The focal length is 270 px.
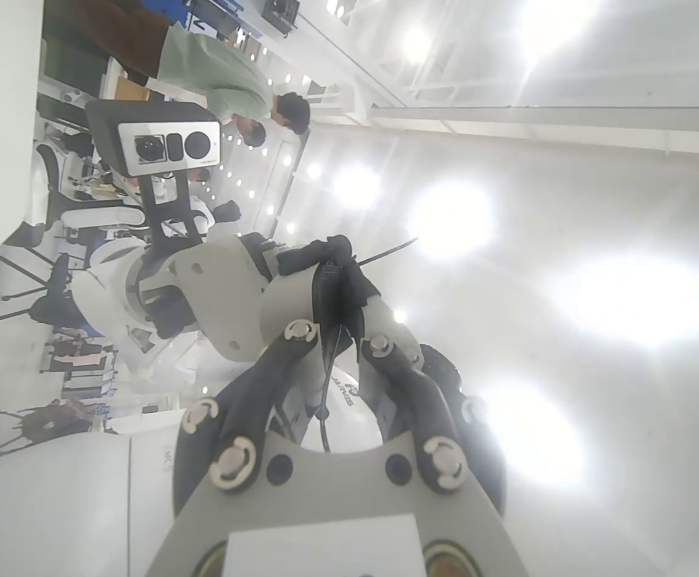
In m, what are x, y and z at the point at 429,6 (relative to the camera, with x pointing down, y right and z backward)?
(-4.250, 1.193, -3.904)

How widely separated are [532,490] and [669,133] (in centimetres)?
410.4

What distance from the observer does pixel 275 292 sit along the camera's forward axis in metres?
0.115

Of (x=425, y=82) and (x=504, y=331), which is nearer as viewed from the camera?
(x=504, y=331)

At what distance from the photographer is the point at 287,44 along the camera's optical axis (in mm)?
4277

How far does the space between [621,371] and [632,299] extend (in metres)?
0.752

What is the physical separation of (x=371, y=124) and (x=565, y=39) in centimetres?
282.4

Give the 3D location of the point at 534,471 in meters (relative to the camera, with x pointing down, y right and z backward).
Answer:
(2.255, 2.293, -3.593)

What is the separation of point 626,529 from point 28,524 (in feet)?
16.144

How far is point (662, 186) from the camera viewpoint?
8.399ft

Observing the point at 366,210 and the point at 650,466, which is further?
the point at 366,210

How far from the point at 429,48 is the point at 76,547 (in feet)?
18.449

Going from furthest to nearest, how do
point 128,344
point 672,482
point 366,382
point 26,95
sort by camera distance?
point 672,482 → point 26,95 → point 128,344 → point 366,382

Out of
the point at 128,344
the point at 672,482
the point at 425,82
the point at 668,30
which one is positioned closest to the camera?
the point at 128,344

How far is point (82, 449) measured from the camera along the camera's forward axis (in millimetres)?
358

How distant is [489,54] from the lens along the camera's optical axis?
11.393 feet

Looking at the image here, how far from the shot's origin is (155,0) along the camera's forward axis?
3767mm

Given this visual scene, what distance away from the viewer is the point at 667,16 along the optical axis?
2.370 metres

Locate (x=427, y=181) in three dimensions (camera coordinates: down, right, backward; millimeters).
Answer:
(-1702, 1227, -4238)

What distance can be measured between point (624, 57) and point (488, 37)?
5.283 feet

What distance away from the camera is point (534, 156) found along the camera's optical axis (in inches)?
129.31

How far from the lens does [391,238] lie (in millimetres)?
4649

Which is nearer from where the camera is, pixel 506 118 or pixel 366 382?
pixel 366 382
